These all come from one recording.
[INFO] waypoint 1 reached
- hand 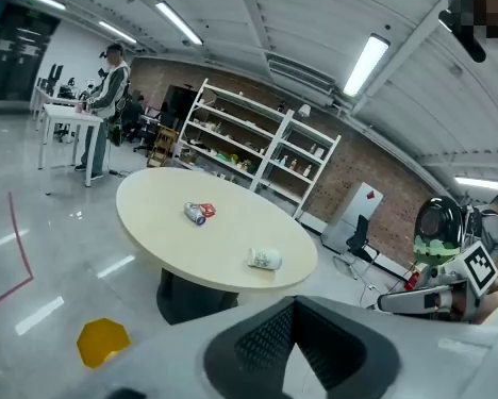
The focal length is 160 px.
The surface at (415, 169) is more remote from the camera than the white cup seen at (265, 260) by 1.81 metres.
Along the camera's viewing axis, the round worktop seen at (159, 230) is 0.45 metres out.
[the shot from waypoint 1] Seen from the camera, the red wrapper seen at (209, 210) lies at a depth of 0.66 metres.
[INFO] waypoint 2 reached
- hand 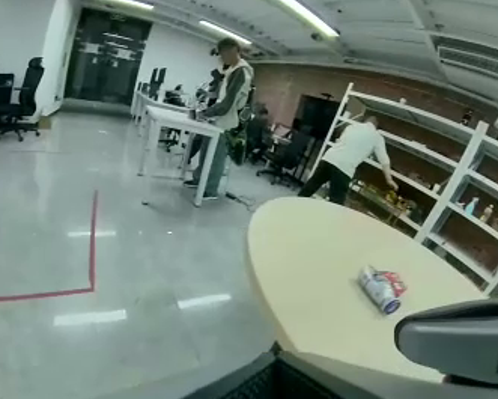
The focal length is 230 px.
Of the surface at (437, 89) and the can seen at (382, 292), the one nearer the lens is the can seen at (382, 292).
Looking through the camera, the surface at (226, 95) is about 2.01 metres away.
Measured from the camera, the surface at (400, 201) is 2.67 metres away.
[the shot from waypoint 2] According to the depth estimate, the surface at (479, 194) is 2.07 metres from the camera.
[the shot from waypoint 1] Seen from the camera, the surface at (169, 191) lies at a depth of 0.72 metres.
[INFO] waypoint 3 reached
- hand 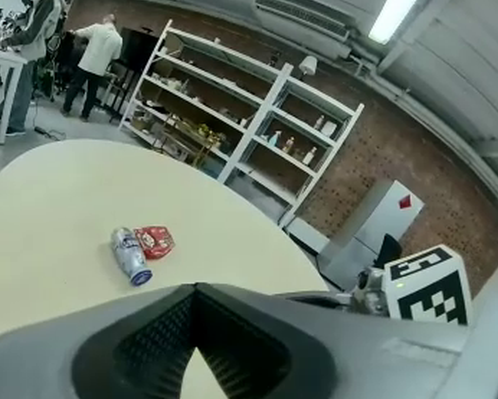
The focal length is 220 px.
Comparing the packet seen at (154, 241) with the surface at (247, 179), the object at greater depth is the surface at (247, 179).
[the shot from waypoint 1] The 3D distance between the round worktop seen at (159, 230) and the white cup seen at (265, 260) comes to 0.32 metres.
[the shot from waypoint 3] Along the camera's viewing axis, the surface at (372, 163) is 3.08 metres out.
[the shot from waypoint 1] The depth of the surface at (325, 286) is 1.77 metres.
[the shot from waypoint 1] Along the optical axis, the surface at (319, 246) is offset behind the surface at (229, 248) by 2.41 metres.
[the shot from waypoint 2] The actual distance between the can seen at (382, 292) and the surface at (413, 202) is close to 2.89 metres.
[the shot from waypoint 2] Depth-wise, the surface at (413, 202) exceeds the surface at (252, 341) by 1.54 metres.
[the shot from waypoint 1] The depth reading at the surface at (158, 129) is 3.76 metres.
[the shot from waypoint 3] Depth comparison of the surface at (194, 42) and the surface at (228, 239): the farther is the surface at (194, 42).
